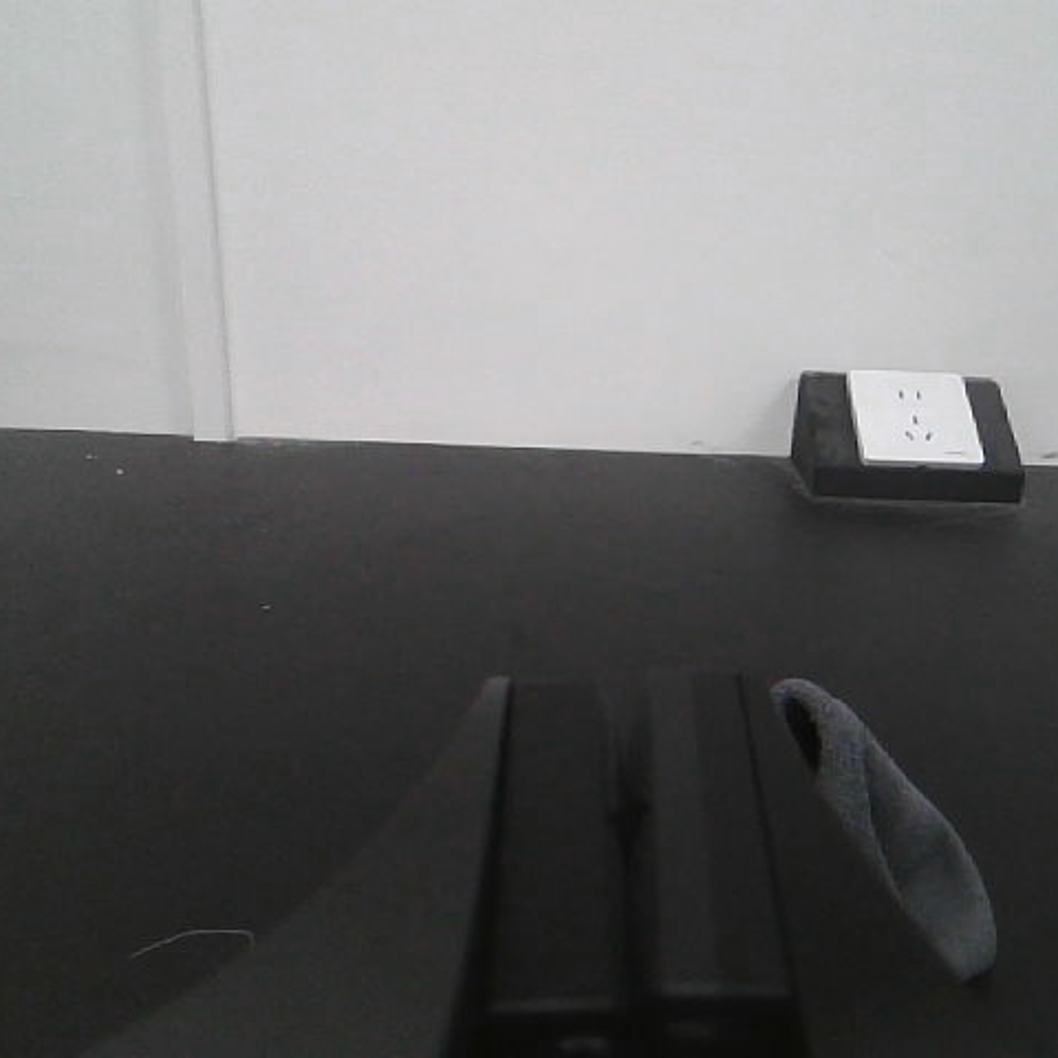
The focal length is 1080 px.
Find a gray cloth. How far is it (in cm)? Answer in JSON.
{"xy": [898, 834], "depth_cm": 35.1}
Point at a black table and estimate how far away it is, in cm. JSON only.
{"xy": [206, 664], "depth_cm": 50.1}
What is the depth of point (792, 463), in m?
0.818
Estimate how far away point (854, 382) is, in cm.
79.9
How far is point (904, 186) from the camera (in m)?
0.776
